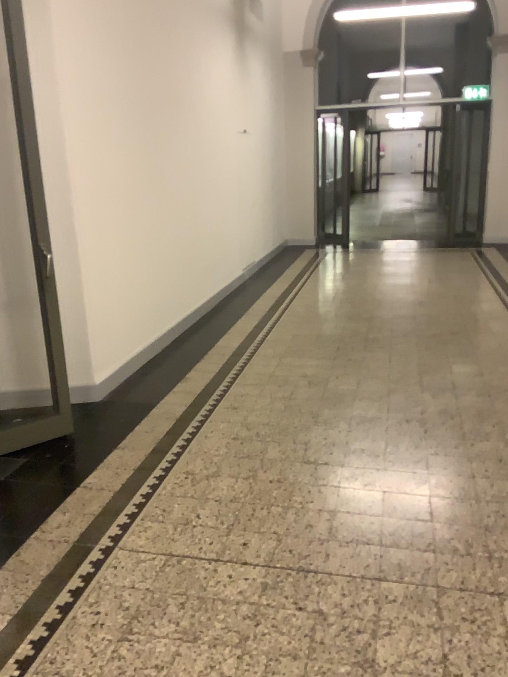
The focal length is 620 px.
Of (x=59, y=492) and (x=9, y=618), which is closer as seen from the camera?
(x=9, y=618)

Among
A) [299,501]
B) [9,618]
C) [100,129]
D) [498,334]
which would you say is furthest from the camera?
[498,334]

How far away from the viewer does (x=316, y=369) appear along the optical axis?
4.34 m

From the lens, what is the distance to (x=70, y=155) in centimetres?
350

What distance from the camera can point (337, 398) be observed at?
12.6 ft

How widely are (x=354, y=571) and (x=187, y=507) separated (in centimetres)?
80

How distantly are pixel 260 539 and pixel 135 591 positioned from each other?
1.75ft

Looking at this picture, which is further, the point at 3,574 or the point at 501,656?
the point at 3,574

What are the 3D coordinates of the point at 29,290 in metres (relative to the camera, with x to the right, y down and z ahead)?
(-1.36, -0.29, 3.73)

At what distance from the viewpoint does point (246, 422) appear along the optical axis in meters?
3.56

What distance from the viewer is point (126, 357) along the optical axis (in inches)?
173

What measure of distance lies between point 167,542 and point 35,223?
170 centimetres

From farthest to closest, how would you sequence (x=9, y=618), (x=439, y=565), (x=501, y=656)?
1. (x=439, y=565)
2. (x=9, y=618)
3. (x=501, y=656)

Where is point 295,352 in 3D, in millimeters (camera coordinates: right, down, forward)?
(321, 102, 4699)

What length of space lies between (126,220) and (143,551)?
2.51 metres

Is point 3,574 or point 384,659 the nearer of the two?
point 384,659

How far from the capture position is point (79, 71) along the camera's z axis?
11.7ft

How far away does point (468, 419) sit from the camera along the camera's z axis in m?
3.50

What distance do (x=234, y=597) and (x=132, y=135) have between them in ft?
10.6

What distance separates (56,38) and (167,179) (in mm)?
1681

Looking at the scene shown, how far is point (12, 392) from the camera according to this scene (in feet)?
12.5

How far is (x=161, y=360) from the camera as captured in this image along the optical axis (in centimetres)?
466

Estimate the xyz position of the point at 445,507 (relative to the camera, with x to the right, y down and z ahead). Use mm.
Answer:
(813, 715, 2649)
